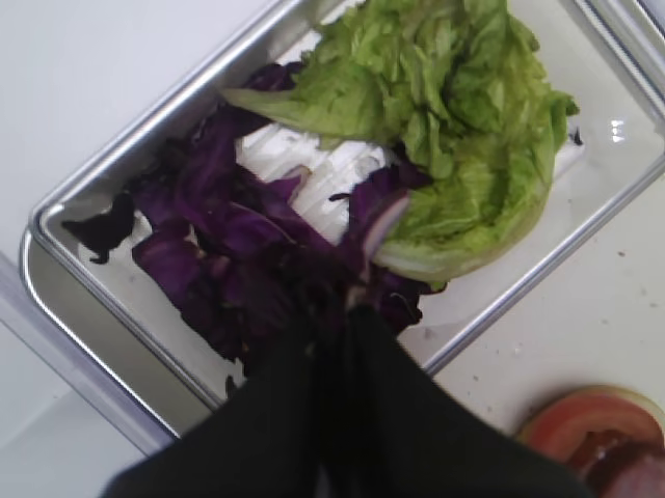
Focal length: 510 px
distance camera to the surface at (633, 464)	20.7 centimetres.
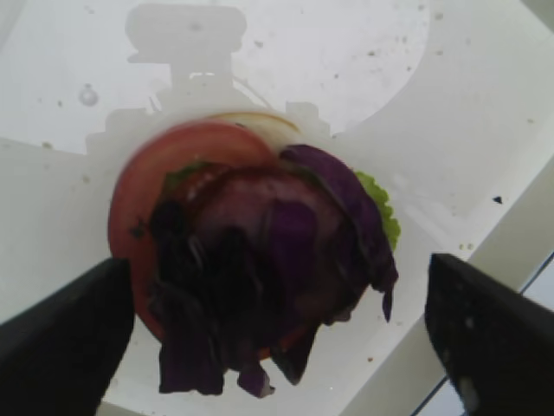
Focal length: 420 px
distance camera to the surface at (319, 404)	21.2 centimetres.
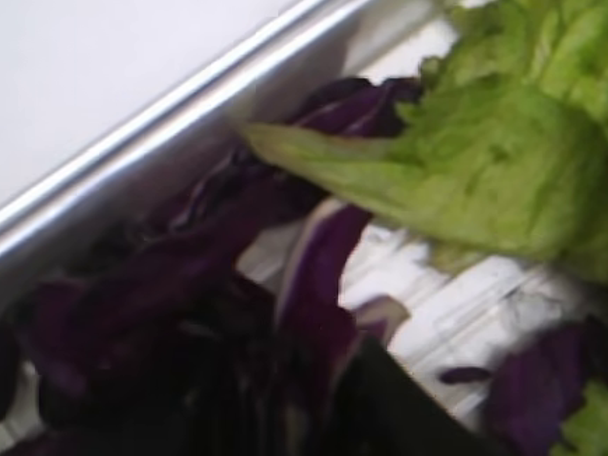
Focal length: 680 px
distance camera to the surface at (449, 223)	12.3 centimetres.
